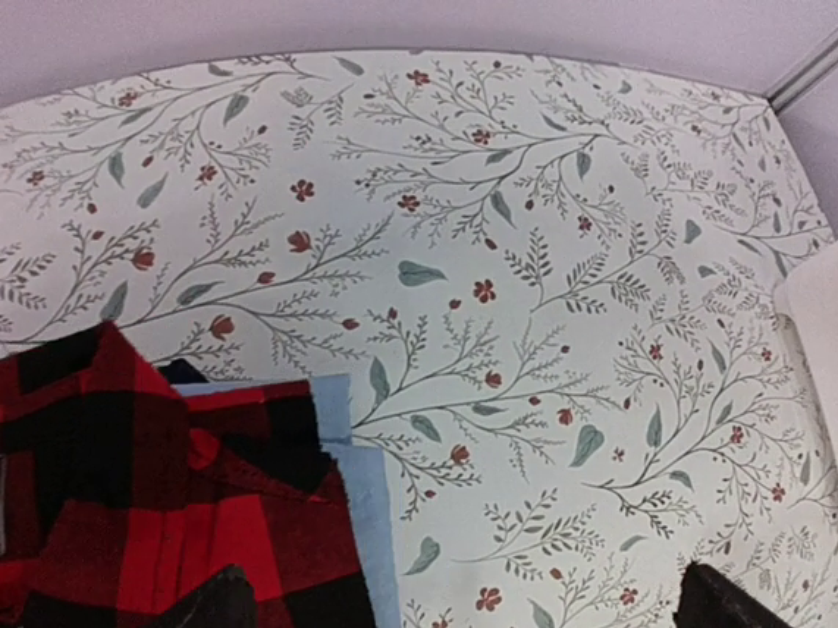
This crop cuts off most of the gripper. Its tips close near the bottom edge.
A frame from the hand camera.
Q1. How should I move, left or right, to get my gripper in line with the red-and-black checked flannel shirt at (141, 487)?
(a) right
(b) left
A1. (b)

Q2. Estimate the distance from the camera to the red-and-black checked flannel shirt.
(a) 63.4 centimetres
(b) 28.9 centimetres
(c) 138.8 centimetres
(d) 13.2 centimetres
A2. (d)

